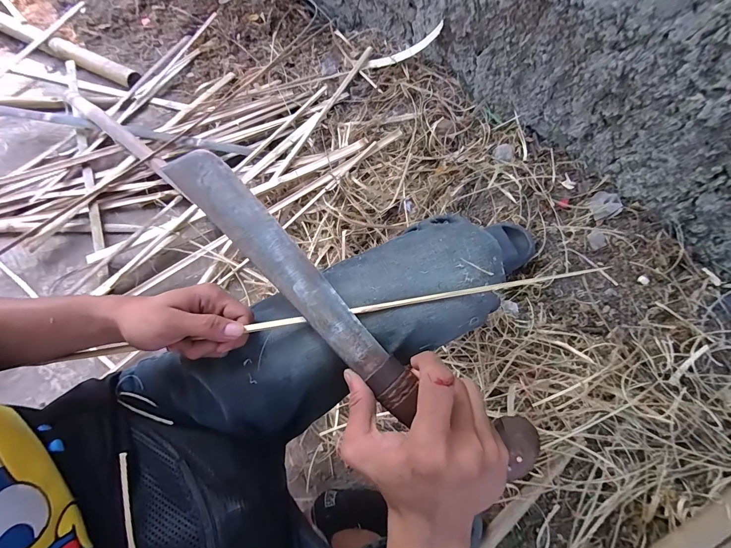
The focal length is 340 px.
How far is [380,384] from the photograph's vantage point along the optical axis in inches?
10.75

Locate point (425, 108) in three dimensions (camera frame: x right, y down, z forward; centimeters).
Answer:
(16.9, -47.0, 96.2)

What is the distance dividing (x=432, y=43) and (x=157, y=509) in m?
1.164

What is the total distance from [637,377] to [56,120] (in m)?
1.692

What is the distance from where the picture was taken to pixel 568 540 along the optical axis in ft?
2.129

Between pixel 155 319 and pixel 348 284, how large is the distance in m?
0.170

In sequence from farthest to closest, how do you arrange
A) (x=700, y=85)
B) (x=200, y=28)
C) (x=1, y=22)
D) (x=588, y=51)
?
(x=1, y=22) → (x=200, y=28) → (x=588, y=51) → (x=700, y=85)

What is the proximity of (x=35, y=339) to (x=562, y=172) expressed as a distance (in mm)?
1052

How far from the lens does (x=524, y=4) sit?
2.464ft

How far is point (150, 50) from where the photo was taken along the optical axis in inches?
49.95

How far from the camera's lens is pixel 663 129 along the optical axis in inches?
27.34

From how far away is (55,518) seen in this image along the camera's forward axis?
0.253 meters

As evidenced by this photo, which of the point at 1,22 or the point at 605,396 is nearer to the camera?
the point at 605,396

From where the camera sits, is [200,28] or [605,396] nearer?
[605,396]

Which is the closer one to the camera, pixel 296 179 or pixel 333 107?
pixel 296 179

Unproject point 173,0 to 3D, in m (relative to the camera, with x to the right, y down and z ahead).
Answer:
(-0.743, -1.062, 1.314)

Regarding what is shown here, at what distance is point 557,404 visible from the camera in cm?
71.7

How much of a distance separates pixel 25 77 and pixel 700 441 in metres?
2.226

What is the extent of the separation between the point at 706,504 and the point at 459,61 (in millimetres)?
1154

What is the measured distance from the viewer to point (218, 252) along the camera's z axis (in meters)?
0.866

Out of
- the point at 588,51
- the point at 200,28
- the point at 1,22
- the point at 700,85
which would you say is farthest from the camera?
the point at 1,22

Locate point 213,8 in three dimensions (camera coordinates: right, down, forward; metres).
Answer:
(-0.568, -0.989, 1.264)

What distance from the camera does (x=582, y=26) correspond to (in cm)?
69.6
